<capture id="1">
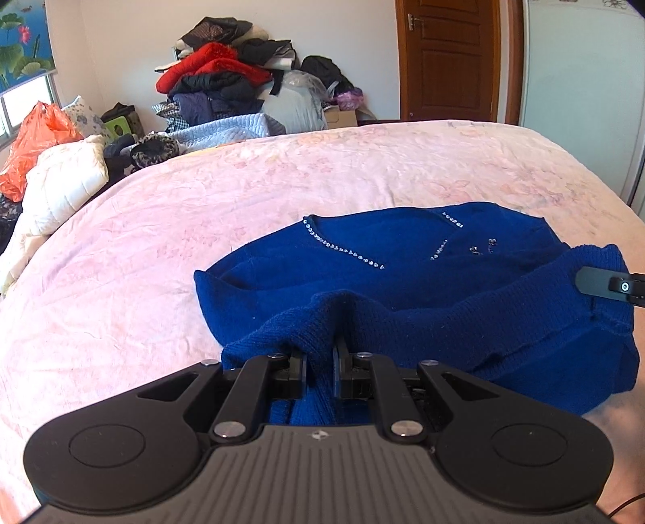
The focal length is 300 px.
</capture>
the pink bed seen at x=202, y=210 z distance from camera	470 mm.
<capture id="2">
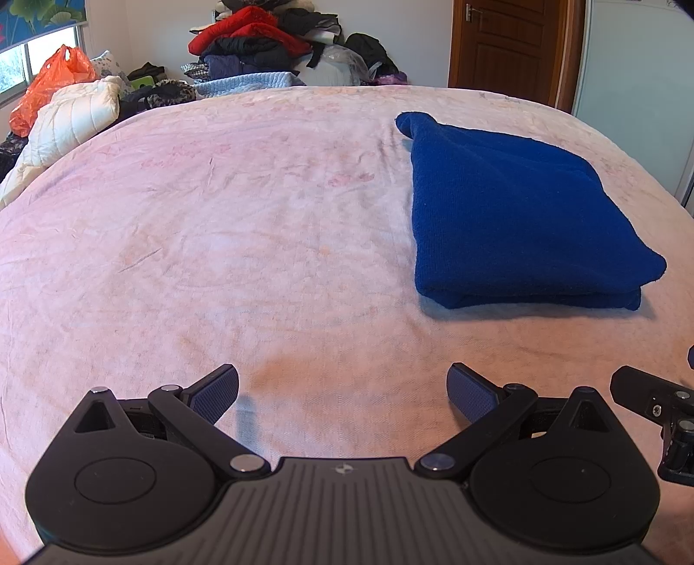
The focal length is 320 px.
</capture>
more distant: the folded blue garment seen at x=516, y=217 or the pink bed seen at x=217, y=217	The pink bed.
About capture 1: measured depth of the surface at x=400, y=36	1713 mm.
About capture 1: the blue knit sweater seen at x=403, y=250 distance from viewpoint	342 mm.
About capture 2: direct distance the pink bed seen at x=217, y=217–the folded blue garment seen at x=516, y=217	243 mm.
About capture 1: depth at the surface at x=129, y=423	54 mm.
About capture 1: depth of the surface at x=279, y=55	1610 mm.
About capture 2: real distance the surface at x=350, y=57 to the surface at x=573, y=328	1981 mm.
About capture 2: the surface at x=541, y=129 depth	463 mm.
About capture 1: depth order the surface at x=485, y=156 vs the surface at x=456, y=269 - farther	The surface at x=485, y=156.
